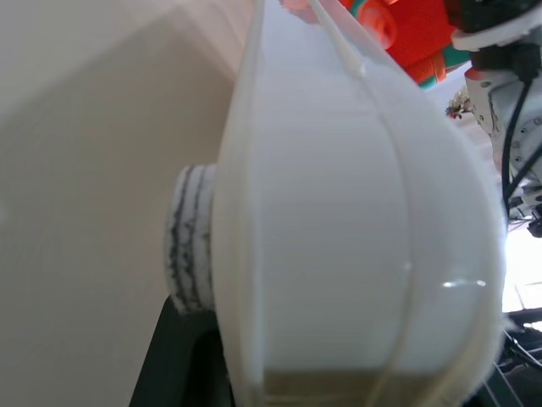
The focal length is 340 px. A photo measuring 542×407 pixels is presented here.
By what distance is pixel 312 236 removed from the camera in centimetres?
6.1

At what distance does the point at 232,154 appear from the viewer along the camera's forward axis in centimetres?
6.7

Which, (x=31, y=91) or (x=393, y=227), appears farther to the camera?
(x=31, y=91)

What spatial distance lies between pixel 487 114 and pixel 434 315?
29.8cm

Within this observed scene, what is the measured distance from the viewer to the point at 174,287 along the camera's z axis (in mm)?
64

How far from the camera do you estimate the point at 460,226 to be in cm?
6.4

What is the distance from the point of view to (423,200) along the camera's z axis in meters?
0.064

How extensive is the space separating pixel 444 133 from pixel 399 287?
35 millimetres

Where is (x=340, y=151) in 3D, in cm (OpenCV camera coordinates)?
(1.4, -1.0, 6.6)

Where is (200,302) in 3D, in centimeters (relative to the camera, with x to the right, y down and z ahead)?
(-1.4, 1.9, 6.6)

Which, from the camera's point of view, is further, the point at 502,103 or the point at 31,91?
the point at 502,103

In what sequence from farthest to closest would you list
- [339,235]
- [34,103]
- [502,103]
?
1. [502,103]
2. [34,103]
3. [339,235]

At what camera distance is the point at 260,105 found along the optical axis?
0.236 ft

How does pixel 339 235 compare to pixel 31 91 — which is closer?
pixel 339 235

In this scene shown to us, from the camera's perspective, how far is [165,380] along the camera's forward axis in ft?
0.211

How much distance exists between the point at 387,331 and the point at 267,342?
0.022 meters

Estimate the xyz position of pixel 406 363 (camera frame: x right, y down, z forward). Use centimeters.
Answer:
(2.6, 3.0, 6.3)

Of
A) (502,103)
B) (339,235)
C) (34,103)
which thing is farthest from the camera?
(502,103)

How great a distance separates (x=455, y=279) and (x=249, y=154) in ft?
0.148

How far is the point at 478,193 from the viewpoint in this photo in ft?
0.218

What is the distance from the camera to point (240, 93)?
7.8 centimetres

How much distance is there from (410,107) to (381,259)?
0.036 m
